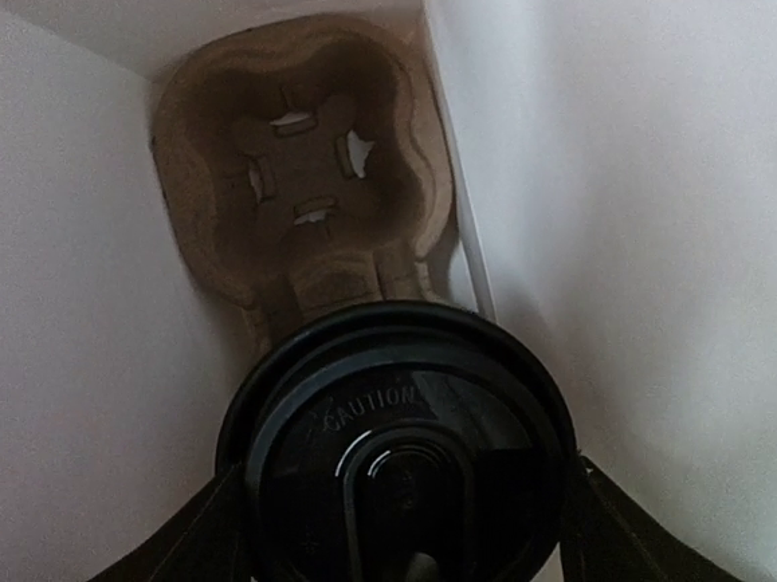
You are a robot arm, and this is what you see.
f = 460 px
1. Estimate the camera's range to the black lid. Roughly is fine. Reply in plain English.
Close to 0.09 m.
